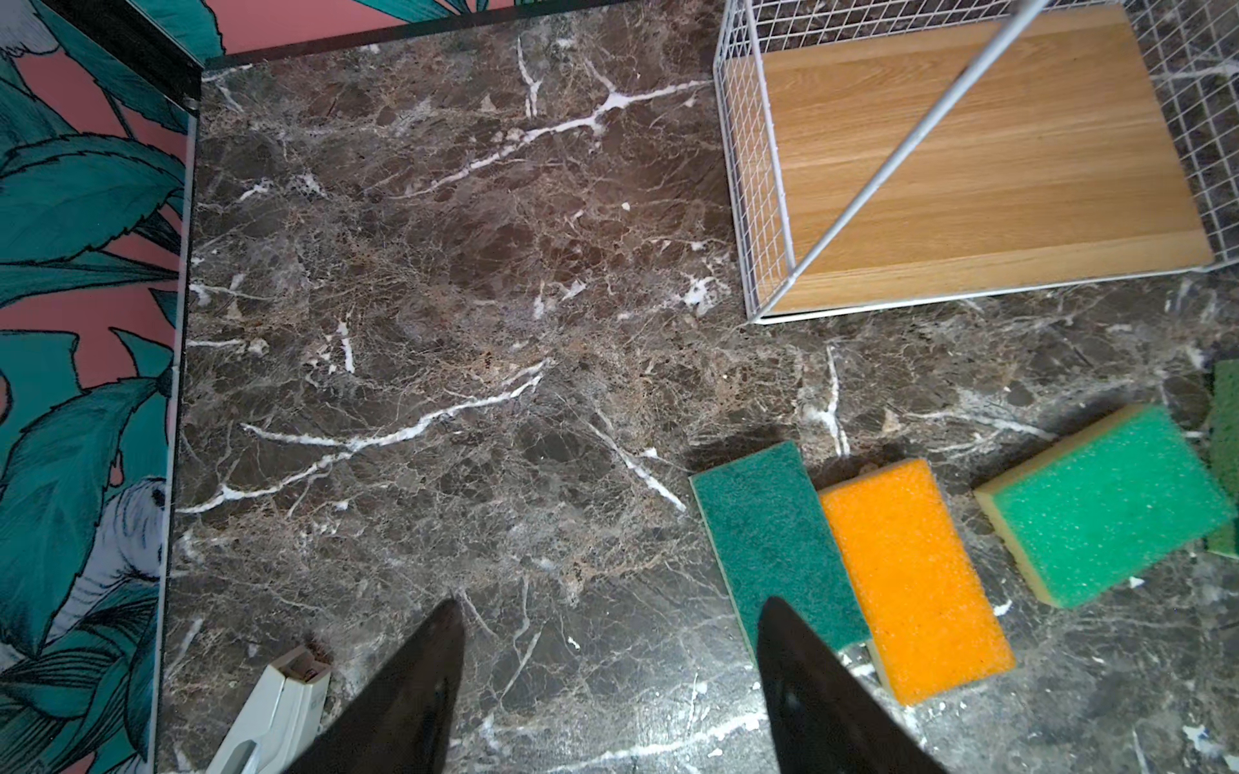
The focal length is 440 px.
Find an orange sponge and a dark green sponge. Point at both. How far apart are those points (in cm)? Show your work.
Orange sponge: pixel (939, 643), depth ~ 25.3 cm
Dark green sponge: pixel (772, 538), depth ~ 26.7 cm
Offset in the image plane ~ 10.6 cm
Depth offset = 26.7 - 25.3 = 1.4 cm
Total distance = sqrt(offset in the image plane**2 + depth offset**2) = sqrt(10.6**2 + 1.4**2) = 10.7 cm
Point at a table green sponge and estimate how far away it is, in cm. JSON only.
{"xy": [1116, 495], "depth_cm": 25.8}
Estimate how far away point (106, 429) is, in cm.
33.4
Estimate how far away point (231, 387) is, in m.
0.333
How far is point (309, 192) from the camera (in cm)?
35.6
